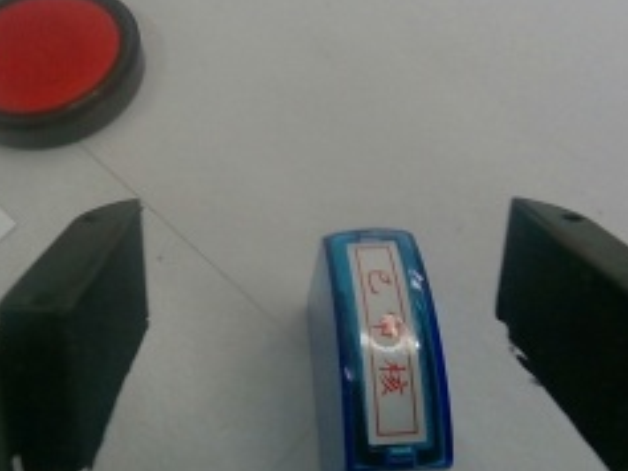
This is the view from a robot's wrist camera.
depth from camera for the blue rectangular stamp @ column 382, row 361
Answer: ~4.2 inches
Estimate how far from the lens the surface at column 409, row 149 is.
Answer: ~7.6 inches
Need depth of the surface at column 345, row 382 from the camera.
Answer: ~4.2 inches
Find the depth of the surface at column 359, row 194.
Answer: ~7.3 inches
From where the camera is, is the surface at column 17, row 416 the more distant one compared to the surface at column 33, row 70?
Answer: no
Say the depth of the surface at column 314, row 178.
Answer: ~7.4 inches
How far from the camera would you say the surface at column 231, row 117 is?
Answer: ~7.7 inches
